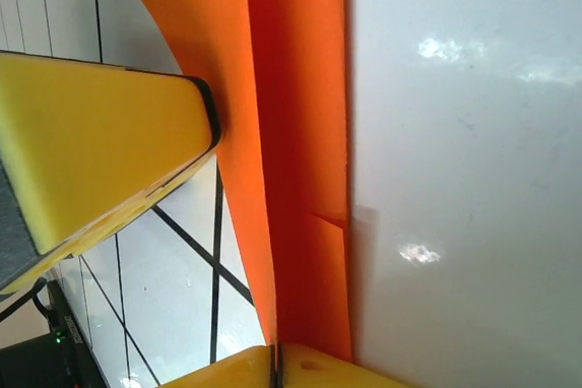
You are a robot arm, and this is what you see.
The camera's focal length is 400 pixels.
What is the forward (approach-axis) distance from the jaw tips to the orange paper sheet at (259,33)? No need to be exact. The approach-axis offset between the TCP and the orange paper sheet at (259,33) is 1 cm.
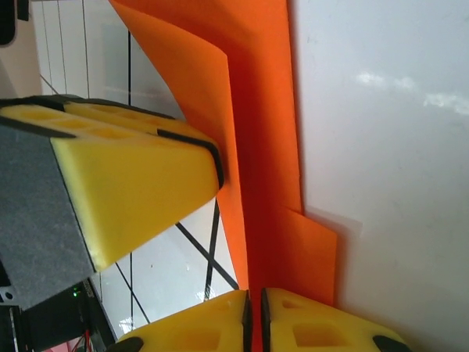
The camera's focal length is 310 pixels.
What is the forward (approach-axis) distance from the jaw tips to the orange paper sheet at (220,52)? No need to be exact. The approach-axis offset between the TCP and the orange paper sheet at (220,52) is 3 cm.
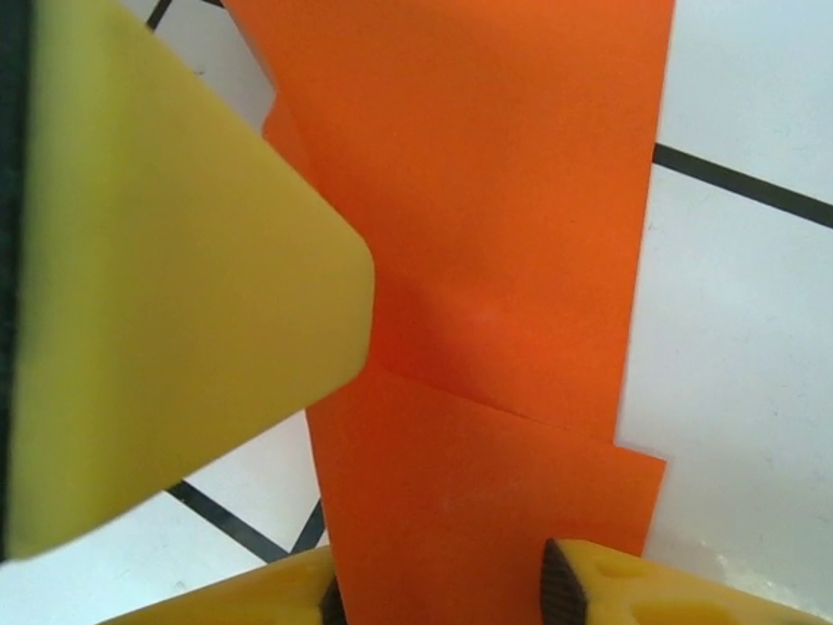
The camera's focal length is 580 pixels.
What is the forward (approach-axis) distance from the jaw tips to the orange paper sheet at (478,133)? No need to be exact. The approach-axis offset between the TCP and the orange paper sheet at (478,133) is 5 cm.
